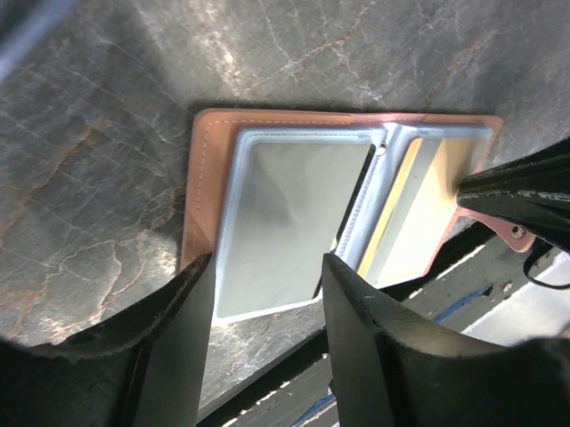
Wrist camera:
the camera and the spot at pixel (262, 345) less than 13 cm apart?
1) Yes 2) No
2) No
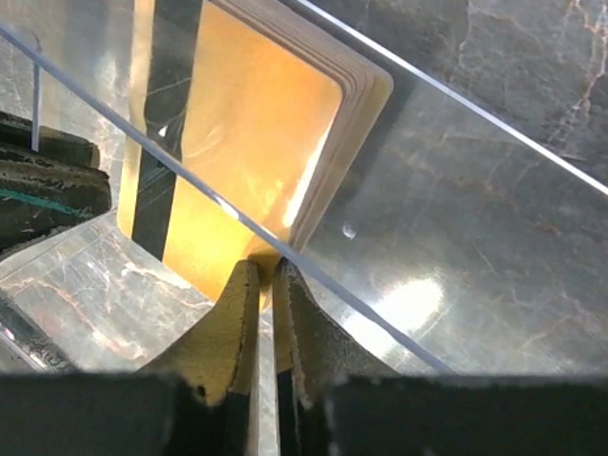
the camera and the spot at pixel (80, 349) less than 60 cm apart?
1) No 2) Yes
2) Yes
